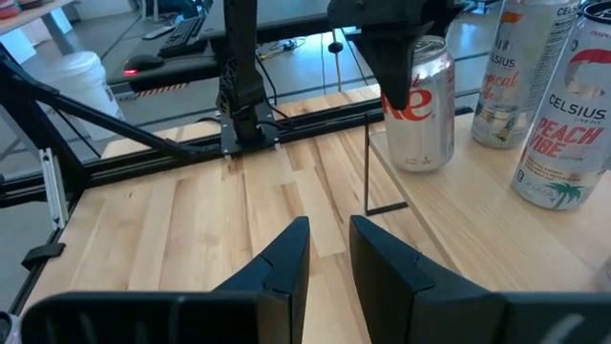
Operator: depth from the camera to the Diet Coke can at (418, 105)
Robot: The Diet Coke can at (418, 105) sits about 27.0 centimetres away.
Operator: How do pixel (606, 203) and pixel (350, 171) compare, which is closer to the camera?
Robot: Pixel (606, 203).
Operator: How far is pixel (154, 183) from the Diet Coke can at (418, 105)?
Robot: Looks like 54.7 centimetres.
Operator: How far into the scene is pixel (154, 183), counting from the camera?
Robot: Its depth is about 63.0 centimetres.
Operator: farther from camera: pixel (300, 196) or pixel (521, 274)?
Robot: That's pixel (300, 196).
